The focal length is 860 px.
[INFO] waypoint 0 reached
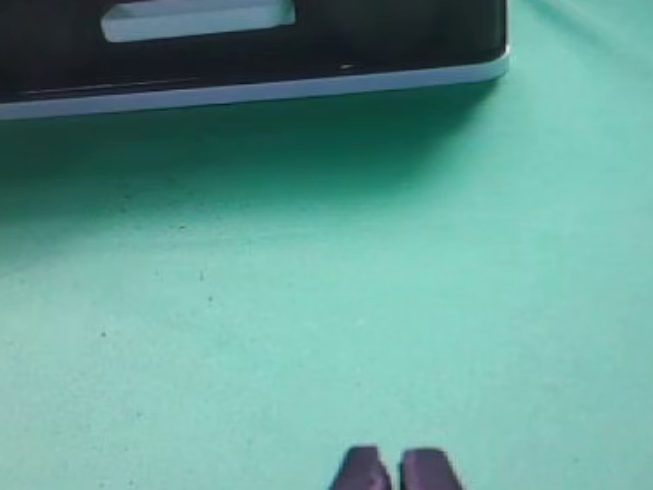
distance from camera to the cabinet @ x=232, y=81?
505 mm
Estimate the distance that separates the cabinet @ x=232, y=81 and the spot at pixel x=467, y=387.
266 mm
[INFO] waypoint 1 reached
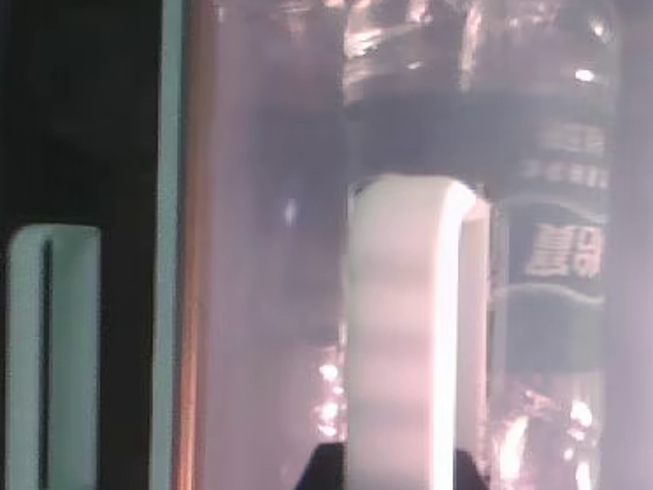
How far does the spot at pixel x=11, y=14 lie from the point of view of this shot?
384 mm
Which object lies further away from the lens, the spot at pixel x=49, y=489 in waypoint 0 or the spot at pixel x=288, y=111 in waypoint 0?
the spot at pixel x=288, y=111 in waypoint 0
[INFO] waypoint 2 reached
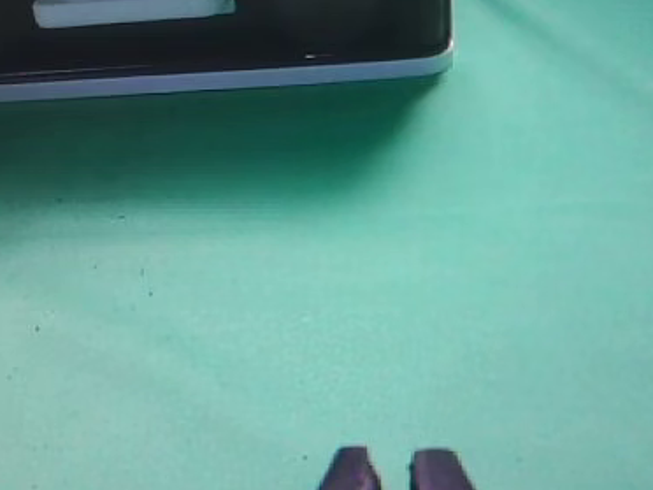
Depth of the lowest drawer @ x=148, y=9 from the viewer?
460 mm
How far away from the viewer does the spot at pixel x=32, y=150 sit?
471 mm
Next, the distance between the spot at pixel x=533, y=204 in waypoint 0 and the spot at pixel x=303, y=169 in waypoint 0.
121 mm
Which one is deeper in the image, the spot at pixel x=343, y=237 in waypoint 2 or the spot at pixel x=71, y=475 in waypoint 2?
the spot at pixel x=343, y=237 in waypoint 2
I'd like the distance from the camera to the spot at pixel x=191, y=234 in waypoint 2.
395 mm
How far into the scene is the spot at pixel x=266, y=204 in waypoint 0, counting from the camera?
424 mm
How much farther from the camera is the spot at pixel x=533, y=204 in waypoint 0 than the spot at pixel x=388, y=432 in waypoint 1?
296 mm
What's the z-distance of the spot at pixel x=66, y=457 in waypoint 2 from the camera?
301 mm
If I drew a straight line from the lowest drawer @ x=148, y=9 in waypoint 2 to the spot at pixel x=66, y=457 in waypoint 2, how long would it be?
251 mm
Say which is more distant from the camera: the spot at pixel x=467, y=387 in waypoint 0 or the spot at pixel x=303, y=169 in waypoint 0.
the spot at pixel x=303, y=169 in waypoint 0
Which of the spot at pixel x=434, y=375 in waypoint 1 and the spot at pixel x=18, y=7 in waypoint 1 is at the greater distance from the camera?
the spot at pixel x=18, y=7 in waypoint 1
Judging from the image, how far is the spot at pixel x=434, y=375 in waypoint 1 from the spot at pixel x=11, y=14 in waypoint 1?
343 mm
